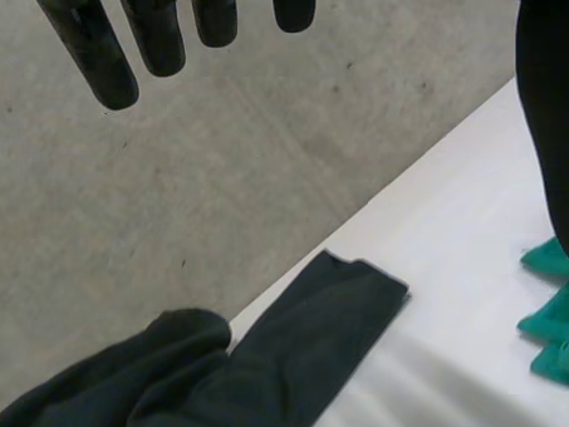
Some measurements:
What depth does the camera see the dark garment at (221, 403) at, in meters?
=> 0.319 meters
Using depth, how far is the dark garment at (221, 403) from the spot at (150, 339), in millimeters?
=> 91 millimeters
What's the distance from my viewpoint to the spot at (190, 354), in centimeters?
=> 39.5 centimeters
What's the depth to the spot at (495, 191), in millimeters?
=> 422 millimeters
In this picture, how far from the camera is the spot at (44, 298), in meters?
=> 0.618 meters
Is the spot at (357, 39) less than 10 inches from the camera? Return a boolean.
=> False
